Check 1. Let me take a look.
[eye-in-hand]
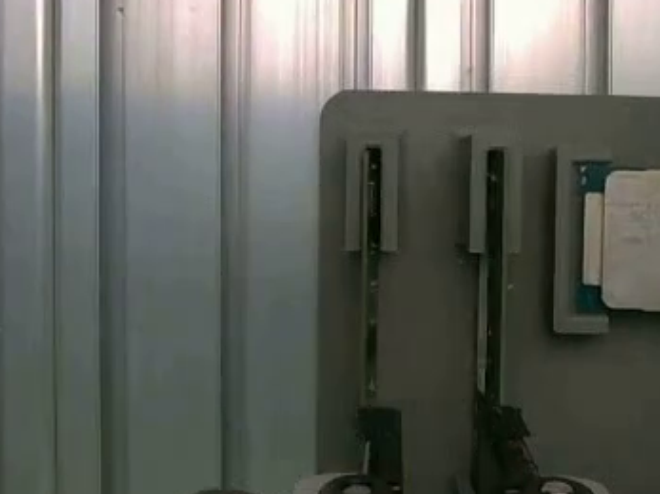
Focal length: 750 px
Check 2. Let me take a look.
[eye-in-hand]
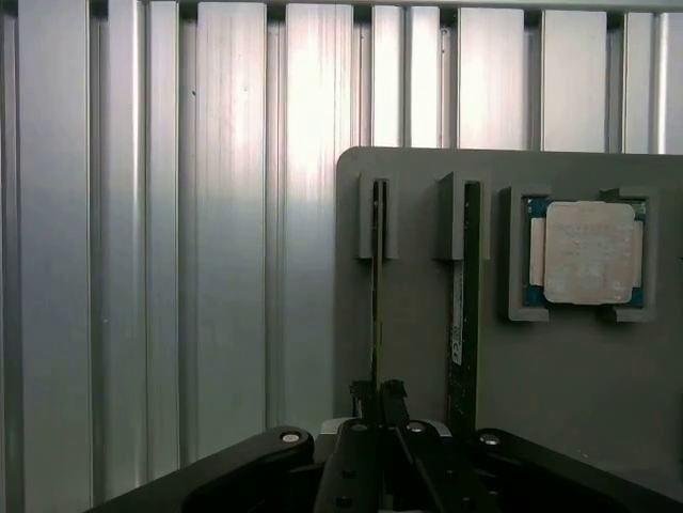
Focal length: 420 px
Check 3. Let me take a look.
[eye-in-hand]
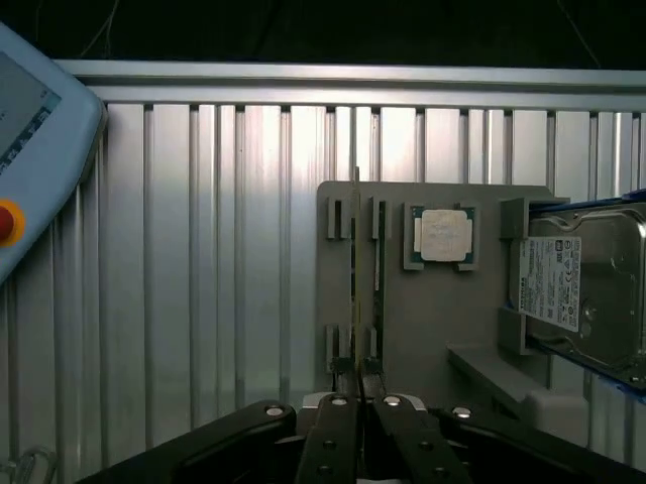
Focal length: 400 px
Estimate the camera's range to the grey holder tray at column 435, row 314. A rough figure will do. 0.34 m
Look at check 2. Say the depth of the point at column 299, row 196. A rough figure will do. 0.19 m
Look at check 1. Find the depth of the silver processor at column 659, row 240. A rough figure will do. 0.22 m
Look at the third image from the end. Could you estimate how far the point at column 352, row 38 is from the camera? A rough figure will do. 0.24 m
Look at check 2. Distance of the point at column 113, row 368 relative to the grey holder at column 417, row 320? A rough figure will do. 0.14 m
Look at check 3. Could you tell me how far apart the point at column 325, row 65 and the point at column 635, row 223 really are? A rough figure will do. 0.26 m
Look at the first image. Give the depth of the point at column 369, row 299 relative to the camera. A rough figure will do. 0.23 m
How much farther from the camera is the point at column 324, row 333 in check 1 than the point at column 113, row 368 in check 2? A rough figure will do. 0.05 m
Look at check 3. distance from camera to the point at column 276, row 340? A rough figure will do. 0.35 m
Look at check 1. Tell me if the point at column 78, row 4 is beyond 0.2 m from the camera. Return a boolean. true
